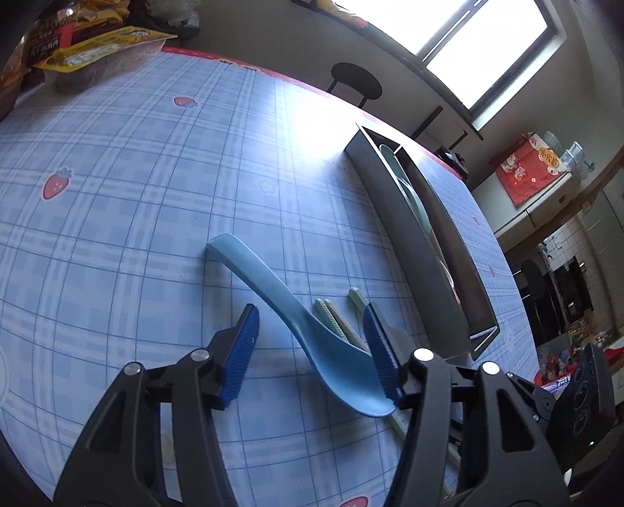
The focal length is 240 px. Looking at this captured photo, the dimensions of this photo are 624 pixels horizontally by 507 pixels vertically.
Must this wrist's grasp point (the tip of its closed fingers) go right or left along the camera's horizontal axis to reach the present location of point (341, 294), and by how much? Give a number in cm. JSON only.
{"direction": "right", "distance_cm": 2.1}

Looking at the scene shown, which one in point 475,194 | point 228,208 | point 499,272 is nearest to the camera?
point 228,208

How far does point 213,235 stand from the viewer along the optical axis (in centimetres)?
14.1

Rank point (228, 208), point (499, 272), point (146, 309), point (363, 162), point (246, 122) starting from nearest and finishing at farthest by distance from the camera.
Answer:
point (146, 309) → point (228, 208) → point (246, 122) → point (363, 162) → point (499, 272)

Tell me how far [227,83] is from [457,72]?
5.324 ft

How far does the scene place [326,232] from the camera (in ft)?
0.631

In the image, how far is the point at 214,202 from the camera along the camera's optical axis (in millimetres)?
154

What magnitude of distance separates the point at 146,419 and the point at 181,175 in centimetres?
15.5

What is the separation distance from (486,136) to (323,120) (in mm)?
1773

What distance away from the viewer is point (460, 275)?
23.9 centimetres

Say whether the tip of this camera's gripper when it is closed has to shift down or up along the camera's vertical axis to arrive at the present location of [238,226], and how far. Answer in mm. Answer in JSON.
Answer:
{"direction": "up", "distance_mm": 51}

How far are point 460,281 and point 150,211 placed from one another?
0.991 feet

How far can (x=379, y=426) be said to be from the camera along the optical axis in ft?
0.405

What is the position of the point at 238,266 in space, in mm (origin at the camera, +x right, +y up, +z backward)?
(-39, -8, -121)

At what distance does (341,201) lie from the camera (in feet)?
0.741

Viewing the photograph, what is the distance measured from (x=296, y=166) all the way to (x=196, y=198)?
0.349ft

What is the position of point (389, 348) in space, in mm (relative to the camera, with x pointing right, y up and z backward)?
(29, -37, -82)

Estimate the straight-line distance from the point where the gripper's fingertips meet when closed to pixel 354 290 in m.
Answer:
0.049

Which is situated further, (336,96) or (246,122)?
(336,96)

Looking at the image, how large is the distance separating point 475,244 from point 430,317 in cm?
30.4

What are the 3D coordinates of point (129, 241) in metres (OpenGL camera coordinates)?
(-0.105, 0.005, -0.109)

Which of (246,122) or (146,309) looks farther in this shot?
(246,122)

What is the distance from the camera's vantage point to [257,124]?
0.755 ft

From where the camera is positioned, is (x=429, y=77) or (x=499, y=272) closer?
(x=499, y=272)

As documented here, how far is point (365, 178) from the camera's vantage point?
0.861 ft

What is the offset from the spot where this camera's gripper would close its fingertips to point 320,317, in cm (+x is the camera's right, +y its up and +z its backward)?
(0.6, -0.8, -1.9)

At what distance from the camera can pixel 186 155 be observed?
16.2cm
